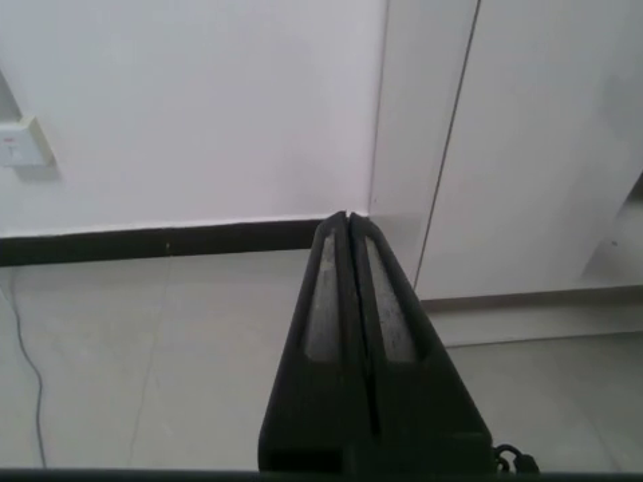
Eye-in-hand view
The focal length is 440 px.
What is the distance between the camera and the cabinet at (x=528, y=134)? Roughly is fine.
20 inches

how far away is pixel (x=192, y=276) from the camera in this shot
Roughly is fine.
35 inches

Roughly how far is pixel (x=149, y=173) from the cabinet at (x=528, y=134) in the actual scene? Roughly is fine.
25 inches

